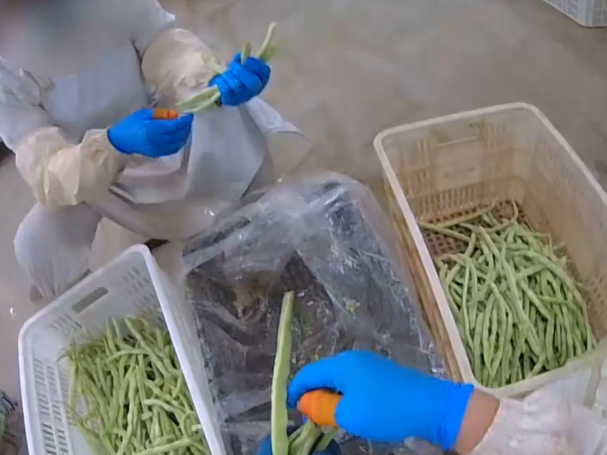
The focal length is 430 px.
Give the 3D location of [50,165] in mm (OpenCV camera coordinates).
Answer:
(-489, -144, 743)

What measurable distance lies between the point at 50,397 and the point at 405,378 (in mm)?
911

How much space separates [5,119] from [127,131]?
314 millimetres

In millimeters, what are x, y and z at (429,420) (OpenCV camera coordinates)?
(89, 129, 267)

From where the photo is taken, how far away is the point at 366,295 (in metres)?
0.816

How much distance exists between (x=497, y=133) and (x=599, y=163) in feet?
2.156

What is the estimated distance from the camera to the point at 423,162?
102.8 cm

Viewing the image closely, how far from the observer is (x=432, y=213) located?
113.9cm

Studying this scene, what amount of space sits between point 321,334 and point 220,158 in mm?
458

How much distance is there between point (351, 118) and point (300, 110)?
21.0 cm

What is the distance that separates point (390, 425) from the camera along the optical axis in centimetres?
28.0

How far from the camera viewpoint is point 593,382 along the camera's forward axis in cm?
37.1

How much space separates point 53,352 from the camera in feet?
3.011

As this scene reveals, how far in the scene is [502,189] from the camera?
1.127 metres

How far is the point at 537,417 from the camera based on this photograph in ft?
0.803

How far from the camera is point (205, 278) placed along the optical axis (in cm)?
84.5

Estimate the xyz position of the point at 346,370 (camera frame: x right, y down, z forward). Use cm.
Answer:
(3.4, 10.8, 31.5)
